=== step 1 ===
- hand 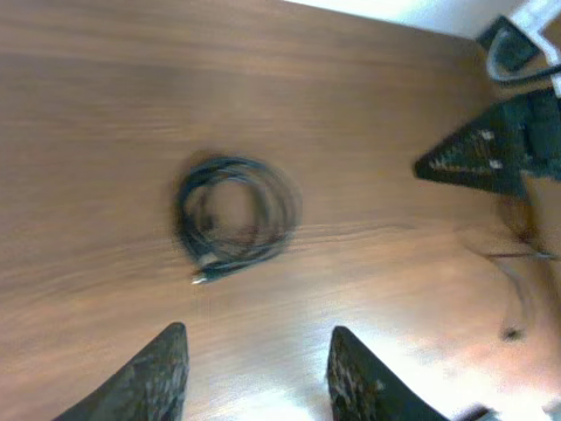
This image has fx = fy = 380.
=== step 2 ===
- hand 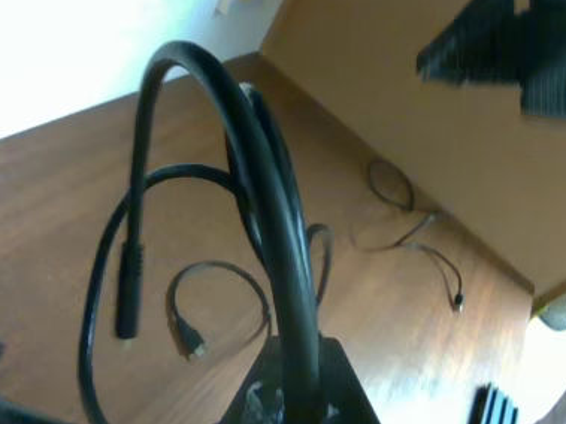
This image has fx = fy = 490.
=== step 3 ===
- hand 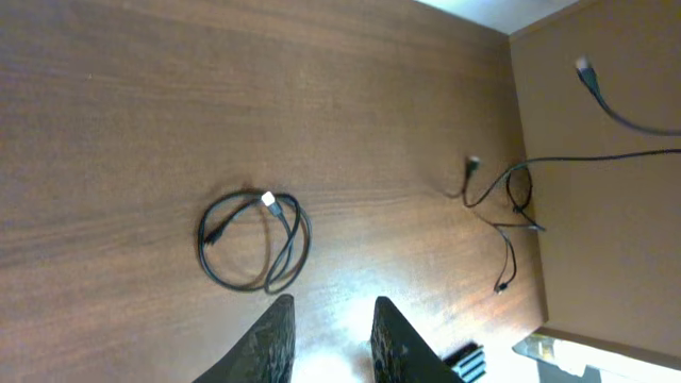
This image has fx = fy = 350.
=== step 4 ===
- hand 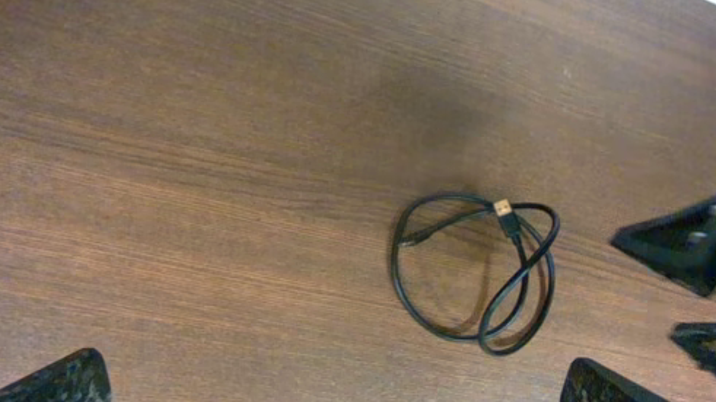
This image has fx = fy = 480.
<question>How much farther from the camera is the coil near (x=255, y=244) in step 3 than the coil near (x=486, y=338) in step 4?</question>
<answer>7.7 cm.</answer>
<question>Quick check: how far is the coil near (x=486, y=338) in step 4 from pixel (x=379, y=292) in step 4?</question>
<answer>9.6 cm.</answer>
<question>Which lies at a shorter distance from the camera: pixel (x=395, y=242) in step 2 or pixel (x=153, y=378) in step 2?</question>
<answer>Pixel (x=153, y=378) in step 2.</answer>
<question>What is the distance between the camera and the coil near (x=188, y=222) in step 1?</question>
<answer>46.6 cm.</answer>
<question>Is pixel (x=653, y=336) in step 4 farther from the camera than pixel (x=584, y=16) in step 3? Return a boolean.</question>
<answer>False</answer>
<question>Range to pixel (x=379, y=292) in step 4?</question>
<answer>38.7 cm.</answer>
